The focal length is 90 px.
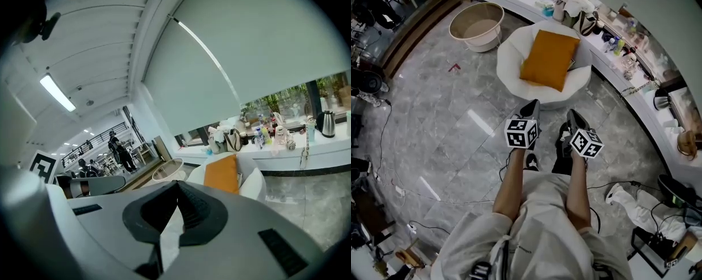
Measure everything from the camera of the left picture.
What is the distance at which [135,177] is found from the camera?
2.59m

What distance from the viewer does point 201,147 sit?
163.9 centimetres

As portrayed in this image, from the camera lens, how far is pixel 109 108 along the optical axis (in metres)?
2.55

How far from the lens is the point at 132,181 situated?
2.50m

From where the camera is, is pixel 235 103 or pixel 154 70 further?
pixel 154 70

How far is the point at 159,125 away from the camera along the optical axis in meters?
2.24

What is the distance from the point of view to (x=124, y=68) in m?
1.62

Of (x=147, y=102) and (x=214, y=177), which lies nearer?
(x=214, y=177)

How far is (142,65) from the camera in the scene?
159.3cm

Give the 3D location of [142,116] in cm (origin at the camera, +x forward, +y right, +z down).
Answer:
(283.8, -114.3, -81.2)

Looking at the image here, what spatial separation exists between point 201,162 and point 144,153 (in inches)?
96.26

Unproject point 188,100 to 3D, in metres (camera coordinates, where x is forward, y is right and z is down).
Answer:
(1.328, 0.219, -0.657)

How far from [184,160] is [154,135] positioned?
137.4cm

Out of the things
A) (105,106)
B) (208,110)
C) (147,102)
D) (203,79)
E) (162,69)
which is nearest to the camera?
(203,79)

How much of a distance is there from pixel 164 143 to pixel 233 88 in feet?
7.09

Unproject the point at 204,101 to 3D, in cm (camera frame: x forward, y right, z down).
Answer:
(114.0, 41.3, -55.0)

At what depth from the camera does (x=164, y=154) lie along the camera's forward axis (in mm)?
2968

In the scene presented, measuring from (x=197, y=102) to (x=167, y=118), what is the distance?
1049mm

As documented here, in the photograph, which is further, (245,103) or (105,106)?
(105,106)

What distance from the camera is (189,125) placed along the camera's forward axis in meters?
1.63

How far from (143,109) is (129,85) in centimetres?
87.2

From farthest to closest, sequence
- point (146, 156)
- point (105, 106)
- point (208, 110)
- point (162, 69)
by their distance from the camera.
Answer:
1. point (146, 156)
2. point (105, 106)
3. point (162, 69)
4. point (208, 110)

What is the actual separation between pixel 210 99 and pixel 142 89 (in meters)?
1.97
